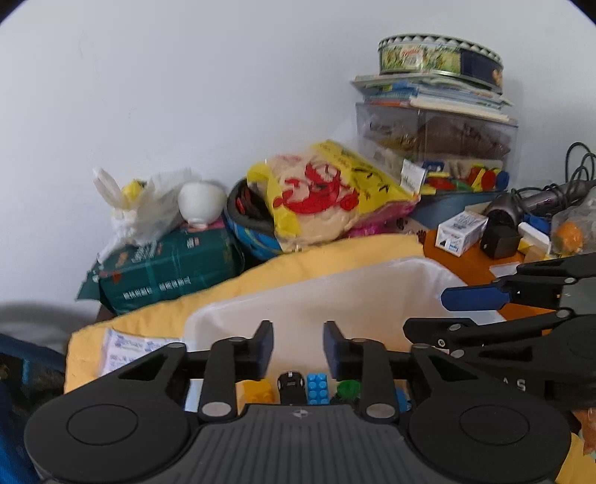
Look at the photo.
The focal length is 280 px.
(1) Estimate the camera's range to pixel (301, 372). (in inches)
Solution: 12.4
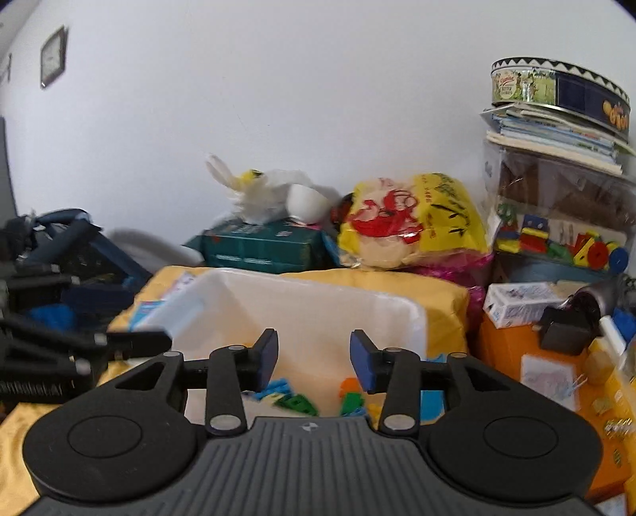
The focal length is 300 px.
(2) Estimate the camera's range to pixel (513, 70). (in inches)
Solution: 10.3
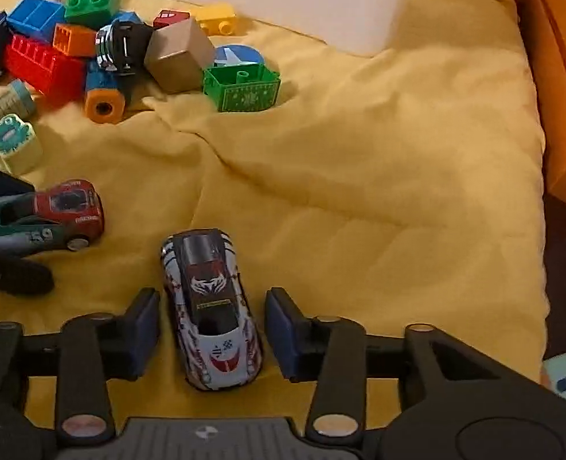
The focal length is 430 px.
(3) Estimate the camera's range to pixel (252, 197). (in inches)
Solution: 7.2
